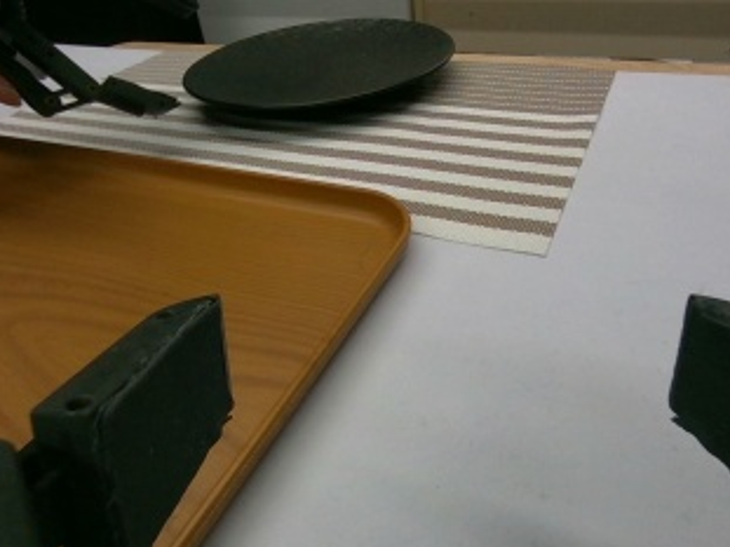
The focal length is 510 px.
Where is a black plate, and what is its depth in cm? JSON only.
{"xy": [315, 64], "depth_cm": 42.1}
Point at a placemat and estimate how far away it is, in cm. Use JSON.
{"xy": [468, 146], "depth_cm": 30.2}
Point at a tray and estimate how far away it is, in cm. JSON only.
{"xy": [66, 238], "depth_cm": 25.3}
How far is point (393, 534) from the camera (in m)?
0.13
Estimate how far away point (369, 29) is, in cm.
45.0
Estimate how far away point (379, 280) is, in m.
0.20
